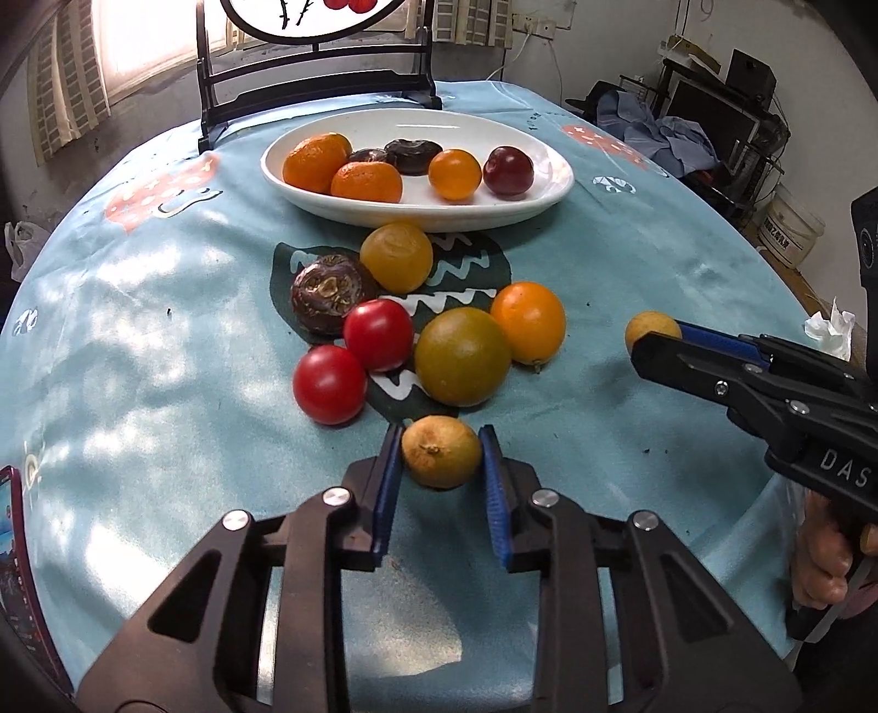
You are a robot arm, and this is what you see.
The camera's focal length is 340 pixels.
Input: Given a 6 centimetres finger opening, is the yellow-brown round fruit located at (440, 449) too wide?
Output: Nope.
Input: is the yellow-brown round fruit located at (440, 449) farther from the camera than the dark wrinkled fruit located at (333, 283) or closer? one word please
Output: closer
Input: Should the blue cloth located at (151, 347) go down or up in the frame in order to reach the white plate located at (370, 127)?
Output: up
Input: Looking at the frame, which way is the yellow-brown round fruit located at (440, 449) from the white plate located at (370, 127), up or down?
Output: down
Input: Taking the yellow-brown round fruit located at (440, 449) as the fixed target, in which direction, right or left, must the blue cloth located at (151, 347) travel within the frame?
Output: right
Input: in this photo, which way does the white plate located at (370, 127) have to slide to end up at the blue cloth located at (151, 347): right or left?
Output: left
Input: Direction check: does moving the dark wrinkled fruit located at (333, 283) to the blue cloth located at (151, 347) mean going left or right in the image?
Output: left
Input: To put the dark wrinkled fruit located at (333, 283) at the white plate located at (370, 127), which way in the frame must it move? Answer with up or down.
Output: up
